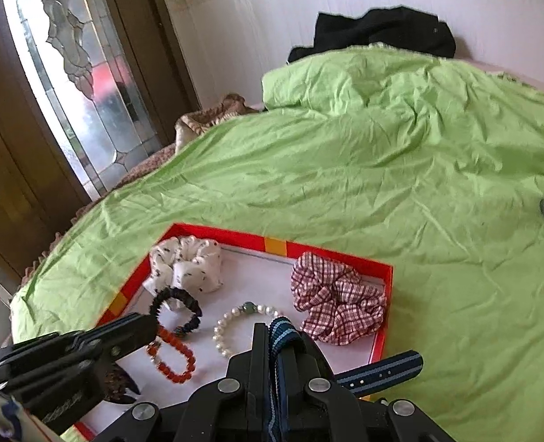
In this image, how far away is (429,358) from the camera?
0.183 meters

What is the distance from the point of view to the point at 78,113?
703 millimetres

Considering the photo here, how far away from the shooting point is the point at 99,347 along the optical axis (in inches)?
4.26

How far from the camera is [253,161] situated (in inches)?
18.35

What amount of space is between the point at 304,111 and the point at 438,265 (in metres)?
0.417

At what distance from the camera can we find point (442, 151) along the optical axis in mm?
390

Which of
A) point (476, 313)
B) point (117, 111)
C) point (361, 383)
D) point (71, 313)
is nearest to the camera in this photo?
point (361, 383)

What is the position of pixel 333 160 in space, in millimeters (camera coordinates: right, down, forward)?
(99, -101, 429)

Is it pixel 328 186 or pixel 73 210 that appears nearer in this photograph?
pixel 328 186

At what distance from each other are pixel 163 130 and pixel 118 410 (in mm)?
1022

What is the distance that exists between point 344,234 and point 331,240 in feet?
0.062

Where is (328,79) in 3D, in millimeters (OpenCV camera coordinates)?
(115, -294, 498)

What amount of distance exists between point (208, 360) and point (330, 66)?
1.793 feet

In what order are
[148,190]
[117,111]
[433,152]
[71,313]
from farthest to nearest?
[117,111] → [148,190] → [433,152] → [71,313]

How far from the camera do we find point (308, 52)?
1.970 feet

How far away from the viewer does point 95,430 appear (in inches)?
6.27

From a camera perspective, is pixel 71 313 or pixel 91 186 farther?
pixel 91 186

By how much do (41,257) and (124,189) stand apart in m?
0.274

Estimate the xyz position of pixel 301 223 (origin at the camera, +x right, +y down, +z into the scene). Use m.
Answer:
(0.037, 0.003, 0.338)

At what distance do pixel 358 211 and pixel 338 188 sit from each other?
0.056m

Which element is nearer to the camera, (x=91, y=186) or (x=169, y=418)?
(x=169, y=418)

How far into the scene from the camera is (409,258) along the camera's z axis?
0.271m

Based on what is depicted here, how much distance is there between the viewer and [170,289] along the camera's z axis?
24.2cm
